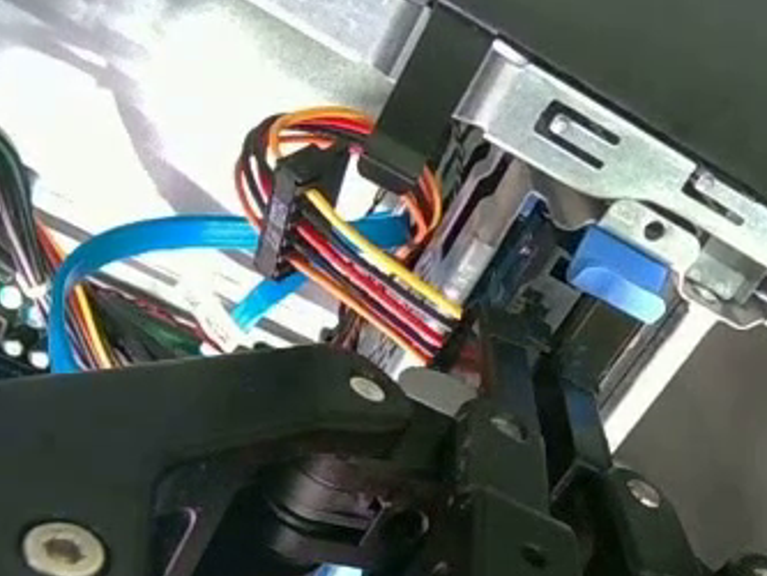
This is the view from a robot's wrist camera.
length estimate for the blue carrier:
1.7 centimetres
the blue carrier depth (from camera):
15.2 centimetres
